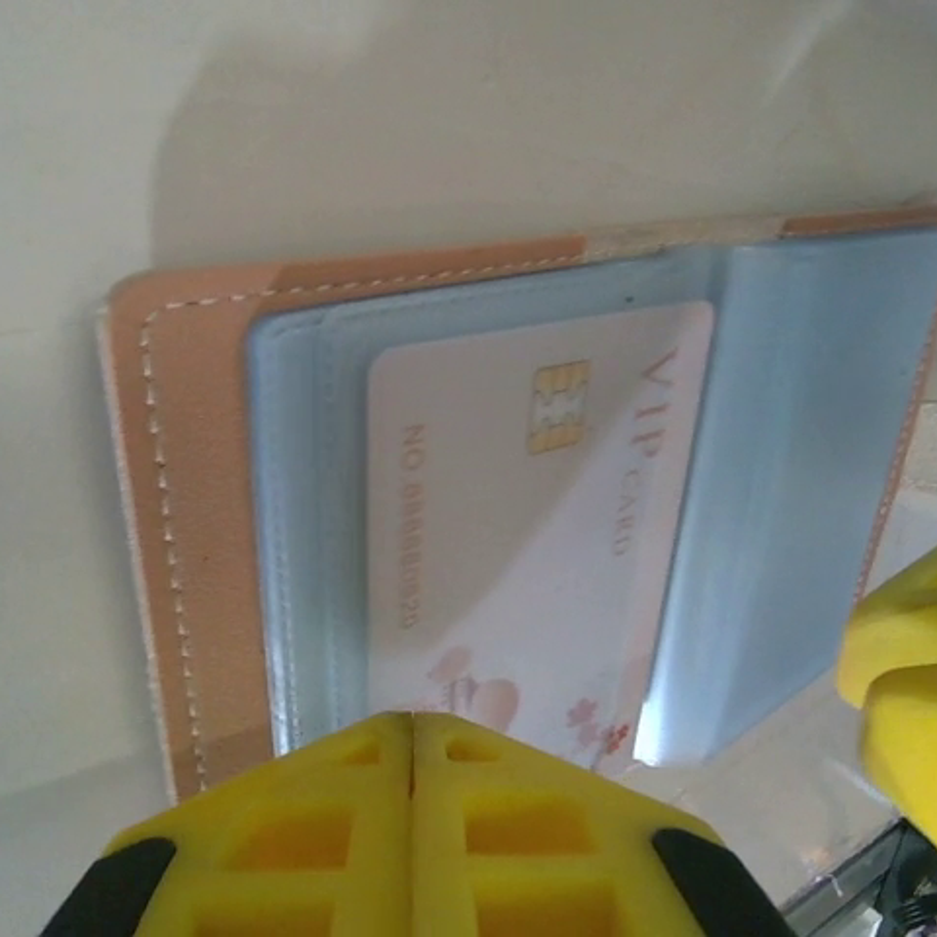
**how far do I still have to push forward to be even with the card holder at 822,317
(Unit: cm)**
5.4

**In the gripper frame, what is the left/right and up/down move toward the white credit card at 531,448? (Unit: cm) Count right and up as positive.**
1.5, 3.2

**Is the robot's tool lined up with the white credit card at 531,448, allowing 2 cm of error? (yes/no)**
No.

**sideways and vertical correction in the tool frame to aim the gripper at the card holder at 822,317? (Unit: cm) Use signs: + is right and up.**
6.7, 4.0

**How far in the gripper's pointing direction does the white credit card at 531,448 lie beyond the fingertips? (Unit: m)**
0.019

